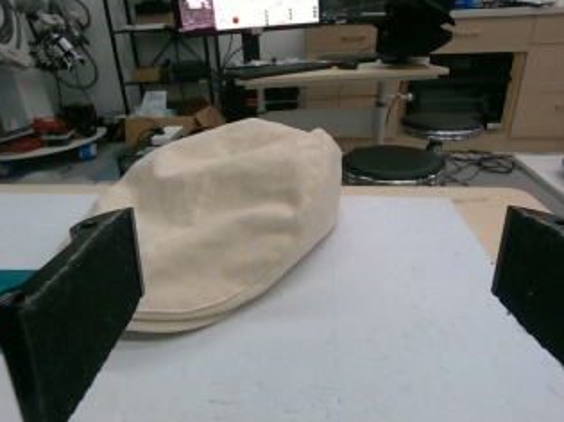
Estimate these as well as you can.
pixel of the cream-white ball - no cream-white ball in view
pixel of the cap - (228, 217)
straight-line distance point (187, 52) to point (51, 18) - 1.0 m
